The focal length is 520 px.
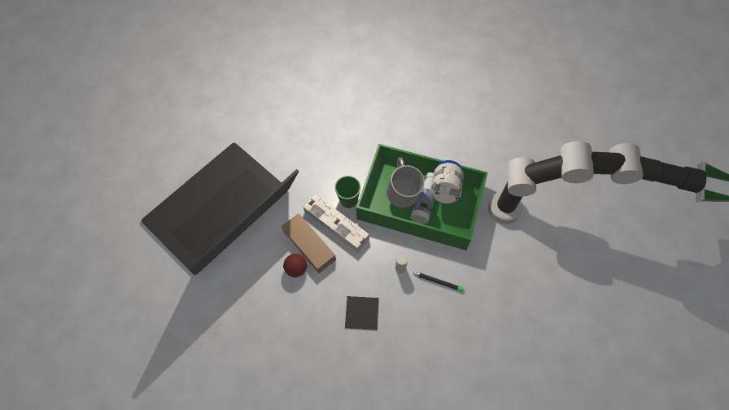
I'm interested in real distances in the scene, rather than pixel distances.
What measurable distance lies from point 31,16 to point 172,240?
3.299 feet

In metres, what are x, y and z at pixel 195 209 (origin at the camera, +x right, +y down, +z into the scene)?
(-0.455, 0.012, 1.403)

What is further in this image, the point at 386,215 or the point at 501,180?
the point at 501,180

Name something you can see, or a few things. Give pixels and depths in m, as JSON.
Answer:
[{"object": "box", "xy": [336, 223], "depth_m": 1.356}, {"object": "mug", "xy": [404, 185], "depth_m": 1.381}, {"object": "marker", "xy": [438, 281], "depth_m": 1.309}, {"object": "block", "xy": [308, 243], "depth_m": 1.329}]

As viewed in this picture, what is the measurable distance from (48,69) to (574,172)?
1.57m

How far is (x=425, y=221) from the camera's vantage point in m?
1.36

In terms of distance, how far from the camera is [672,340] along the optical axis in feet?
4.10

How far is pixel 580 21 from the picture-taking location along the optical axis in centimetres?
168.8

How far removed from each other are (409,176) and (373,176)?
0.408ft

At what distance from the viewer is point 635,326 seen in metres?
1.27

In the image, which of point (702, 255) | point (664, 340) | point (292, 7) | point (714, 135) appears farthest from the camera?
point (292, 7)

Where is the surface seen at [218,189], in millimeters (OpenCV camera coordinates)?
(-401, -41, 1428)

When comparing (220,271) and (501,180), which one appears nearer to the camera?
(220,271)

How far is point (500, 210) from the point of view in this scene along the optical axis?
1.36m

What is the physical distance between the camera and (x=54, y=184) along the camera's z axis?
145.6cm

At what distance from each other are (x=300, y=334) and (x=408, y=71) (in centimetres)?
85.8

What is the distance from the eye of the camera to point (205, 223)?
138.4cm

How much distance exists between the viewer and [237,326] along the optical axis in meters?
1.28
